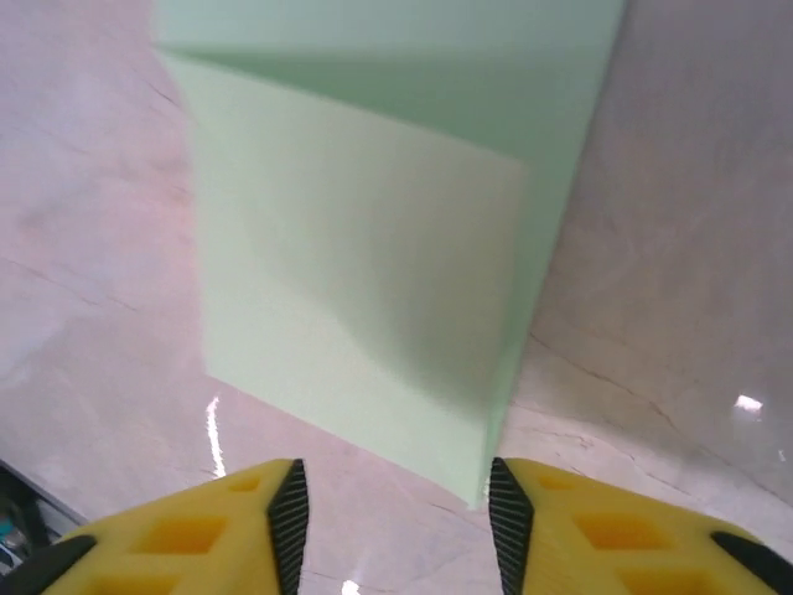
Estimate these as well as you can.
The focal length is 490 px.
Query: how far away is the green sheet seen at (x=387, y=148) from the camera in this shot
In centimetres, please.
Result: 10.1cm
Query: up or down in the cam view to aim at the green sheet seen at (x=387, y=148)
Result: Up
